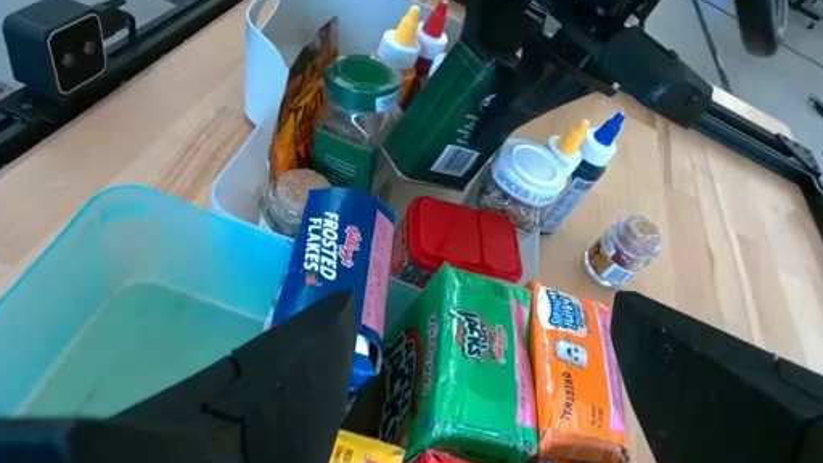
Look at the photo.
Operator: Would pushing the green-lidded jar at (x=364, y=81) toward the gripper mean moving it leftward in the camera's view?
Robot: no
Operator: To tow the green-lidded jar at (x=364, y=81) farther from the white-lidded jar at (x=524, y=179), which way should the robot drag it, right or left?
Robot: left
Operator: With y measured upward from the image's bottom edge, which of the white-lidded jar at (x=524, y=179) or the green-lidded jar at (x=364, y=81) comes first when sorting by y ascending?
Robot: the white-lidded jar
